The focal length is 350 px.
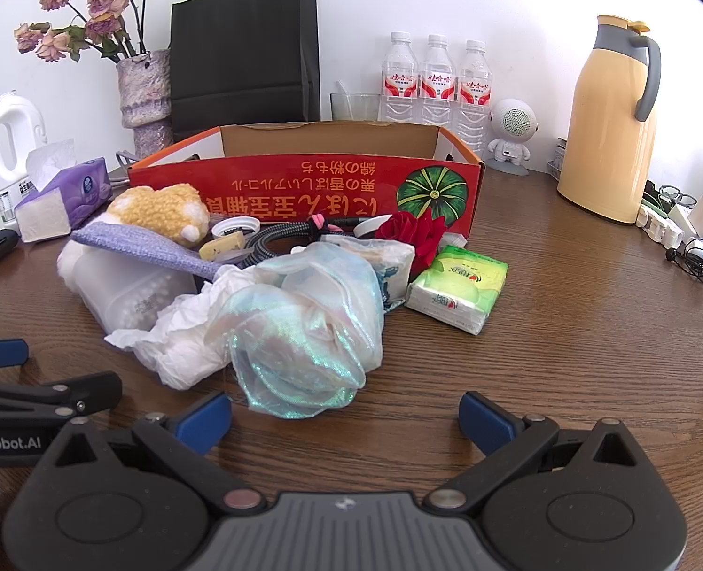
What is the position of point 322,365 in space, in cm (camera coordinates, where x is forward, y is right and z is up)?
(12.0, -1.0, -2.8)

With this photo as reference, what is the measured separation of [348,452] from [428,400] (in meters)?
0.05

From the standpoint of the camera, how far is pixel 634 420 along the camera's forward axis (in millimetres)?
131

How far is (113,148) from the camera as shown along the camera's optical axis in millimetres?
646

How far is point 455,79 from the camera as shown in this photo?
0.48 m

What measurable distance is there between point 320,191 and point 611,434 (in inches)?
9.95

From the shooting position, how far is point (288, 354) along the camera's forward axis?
12.0 cm

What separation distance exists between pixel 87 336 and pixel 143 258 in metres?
0.09

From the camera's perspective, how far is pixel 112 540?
0.03 metres

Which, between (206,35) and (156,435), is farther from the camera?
(206,35)

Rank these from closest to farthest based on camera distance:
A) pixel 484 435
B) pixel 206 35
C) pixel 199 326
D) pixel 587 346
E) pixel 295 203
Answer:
pixel 484 435
pixel 199 326
pixel 587 346
pixel 295 203
pixel 206 35

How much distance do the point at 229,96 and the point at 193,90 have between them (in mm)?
73

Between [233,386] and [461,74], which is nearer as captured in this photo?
[233,386]

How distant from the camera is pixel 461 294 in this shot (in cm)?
18.8

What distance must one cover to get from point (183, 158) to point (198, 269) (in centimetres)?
27.2

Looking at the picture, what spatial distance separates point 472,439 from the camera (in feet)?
0.36

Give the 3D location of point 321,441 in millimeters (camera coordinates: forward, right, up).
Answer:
(134, -12, -64)

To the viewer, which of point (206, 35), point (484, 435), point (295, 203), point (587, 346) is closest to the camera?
point (484, 435)

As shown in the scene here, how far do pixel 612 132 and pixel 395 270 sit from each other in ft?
1.35

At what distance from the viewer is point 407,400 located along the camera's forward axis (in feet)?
0.50

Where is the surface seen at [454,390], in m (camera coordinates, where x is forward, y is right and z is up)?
(0.157, 0.050, -0.050)

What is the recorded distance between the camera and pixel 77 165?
1.131 ft

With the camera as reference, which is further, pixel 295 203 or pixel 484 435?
pixel 295 203
